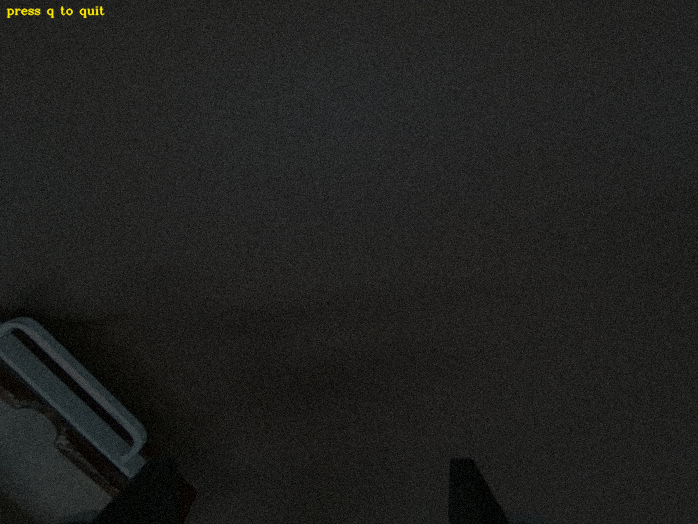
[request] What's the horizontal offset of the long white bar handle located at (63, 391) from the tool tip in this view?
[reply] left by 26.1 centimeters
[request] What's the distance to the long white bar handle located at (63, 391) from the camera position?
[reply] 45.2 centimeters
